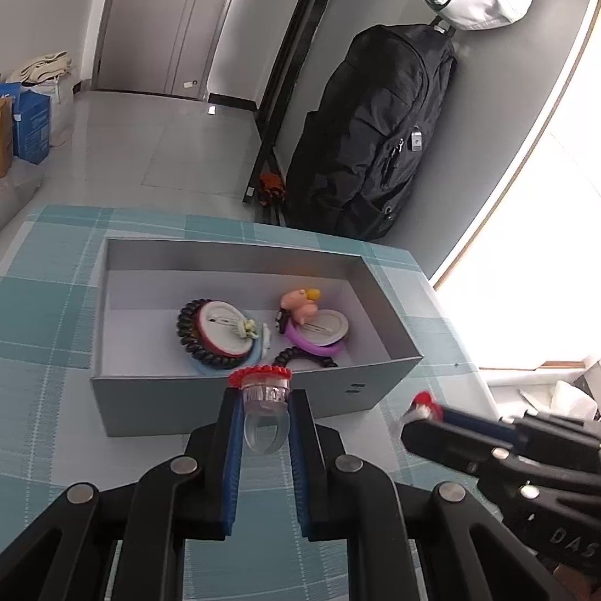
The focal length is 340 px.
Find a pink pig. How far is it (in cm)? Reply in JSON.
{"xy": [298, 303], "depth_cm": 24.0}
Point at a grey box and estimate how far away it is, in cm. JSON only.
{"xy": [148, 390], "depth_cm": 13.8}
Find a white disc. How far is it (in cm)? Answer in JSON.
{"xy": [325, 328], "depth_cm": 24.9}
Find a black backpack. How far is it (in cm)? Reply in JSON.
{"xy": [359, 149], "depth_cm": 47.0}
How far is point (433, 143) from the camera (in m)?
0.466
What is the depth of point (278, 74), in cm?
175.3
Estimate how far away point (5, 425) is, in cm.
14.4
